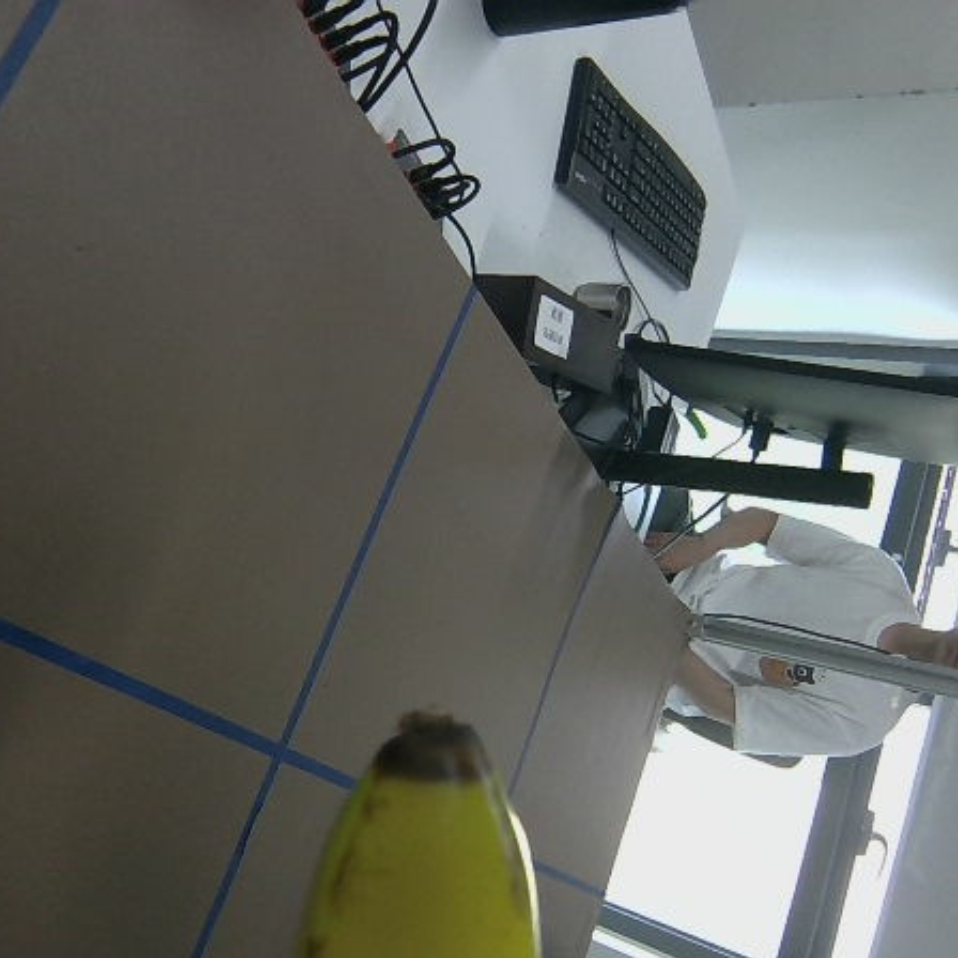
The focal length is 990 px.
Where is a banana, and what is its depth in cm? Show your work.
Pixel: (420, 920)
Endpoints: (319, 869), (531, 869)
Size in the image = 531 − 319 = 212 px
True size ≈ 3.0 cm
Depth = focal length × true size / size in the image = 990 × 3.0 / 212 = 14.0 cm
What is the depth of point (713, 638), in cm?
137.8
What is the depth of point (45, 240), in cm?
48.4
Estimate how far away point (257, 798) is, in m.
0.69
